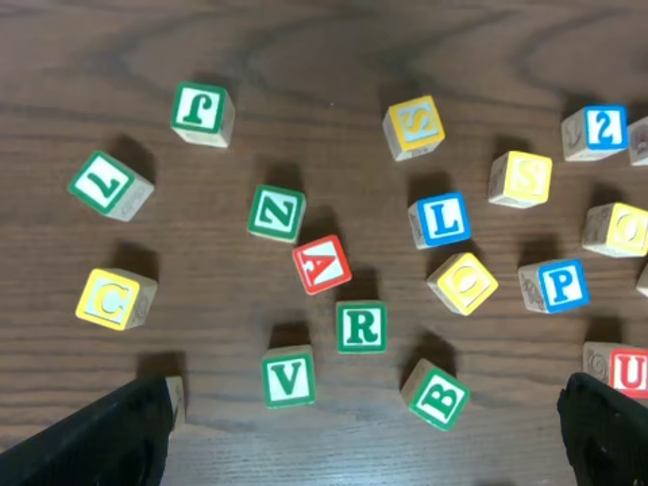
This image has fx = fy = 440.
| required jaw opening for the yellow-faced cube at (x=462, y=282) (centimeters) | 3.3 |
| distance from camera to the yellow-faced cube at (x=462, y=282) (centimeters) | 27.6 |
